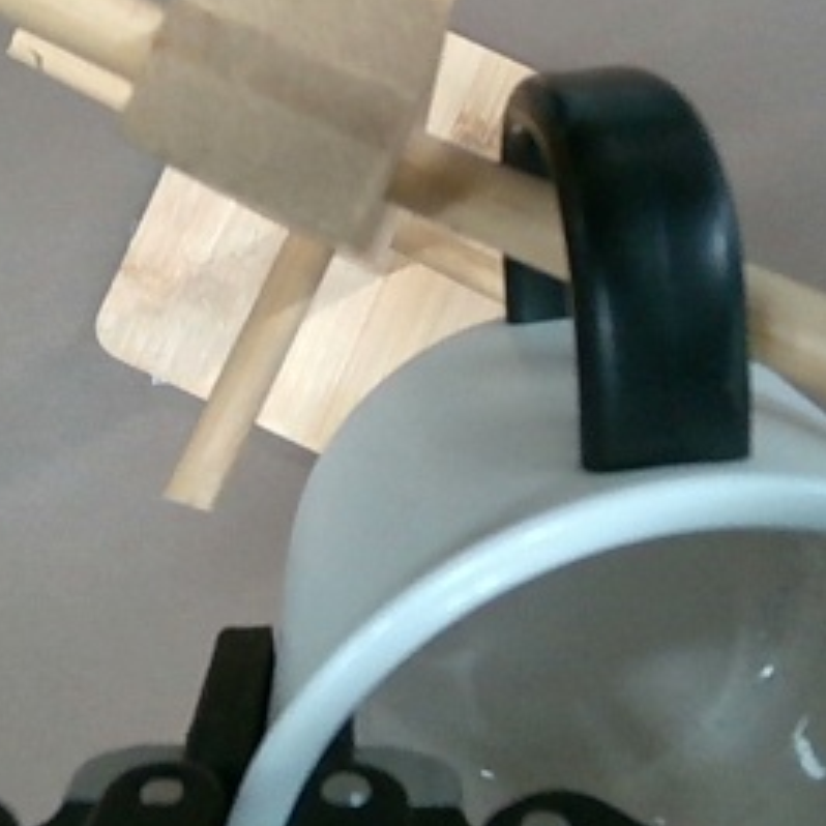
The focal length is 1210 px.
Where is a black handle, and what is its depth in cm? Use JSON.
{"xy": [653, 296], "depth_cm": 11.3}
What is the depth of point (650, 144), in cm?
11.9
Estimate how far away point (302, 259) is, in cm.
22.4
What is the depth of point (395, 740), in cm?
20.2
